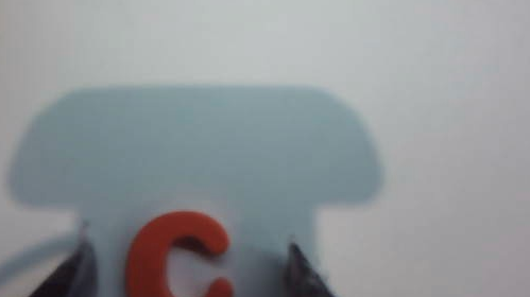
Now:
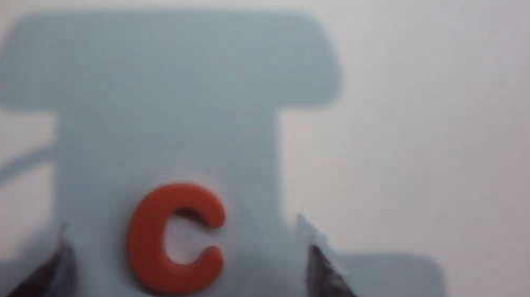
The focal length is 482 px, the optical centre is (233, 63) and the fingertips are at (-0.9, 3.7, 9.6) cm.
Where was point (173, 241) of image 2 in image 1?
[176, 275]
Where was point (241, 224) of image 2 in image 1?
[246, 245]
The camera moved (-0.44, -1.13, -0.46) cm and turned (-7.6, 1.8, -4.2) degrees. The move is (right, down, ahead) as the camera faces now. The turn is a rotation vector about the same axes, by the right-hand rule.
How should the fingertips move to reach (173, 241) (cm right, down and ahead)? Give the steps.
Match in image 1: (176, 275)
Lens distortion: small
Corrected for the turn = (176, 275) rotated by (7.6, -1.8, 4.2) degrees = (151, 198)
Parallax in y = 198 - 241 = -43 px
Pixels from centre = 198 - 63 = 135 px
Depth = (focal length · move down - pixels from centre · move ahead) / parallax = (482 · (-1.13) - 135 · (-0.46)) / (-43) = (-544.66 - (-62.1)) / (-43) = -482.56 / (-43) = 11.2 cm
Right of the camera = (x - centre x) · depth / focal length = (173 - 233) · 11.2 / 482 = -1.4 cm
Down from the camera = (y - centre y) · depth / focal length = (241 - 63) · 11.2 / 482 = 4.1 cm
Offset = (right, down, depth) - fingertips = (-1.4, 4.1, 11.2) - (-0.9, 3.7, 9.6) = (-0.5, 0.4, 1.6) cm
If I closed now, would that point be between the fingertips? maybe
